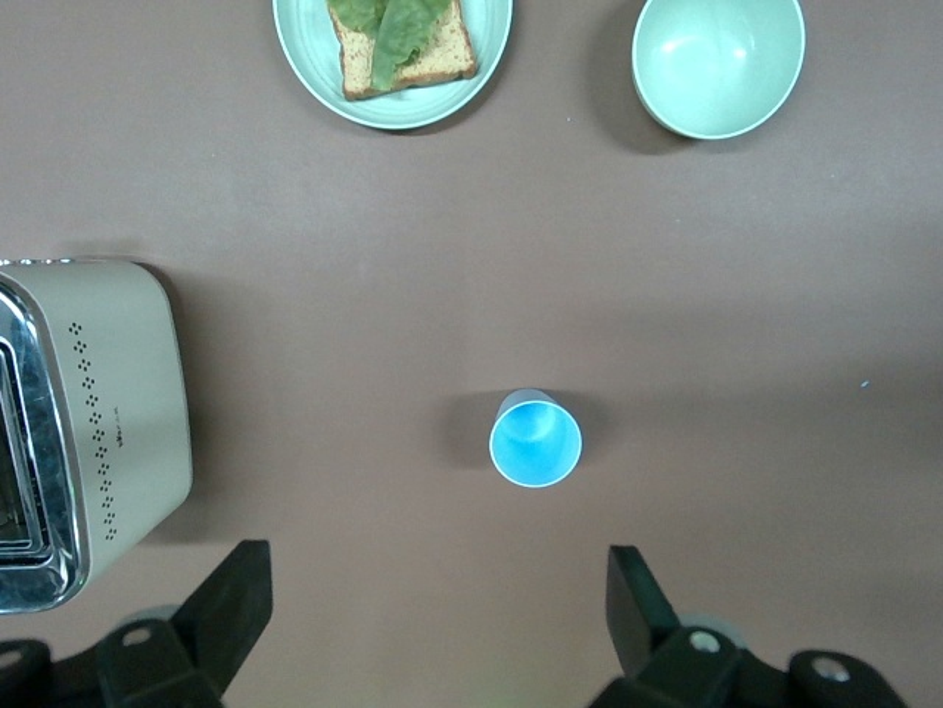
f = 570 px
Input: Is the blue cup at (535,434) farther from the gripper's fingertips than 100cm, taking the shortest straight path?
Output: No.
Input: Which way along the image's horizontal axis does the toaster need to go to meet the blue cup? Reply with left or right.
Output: right
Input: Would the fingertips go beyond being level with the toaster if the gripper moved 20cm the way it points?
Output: No.
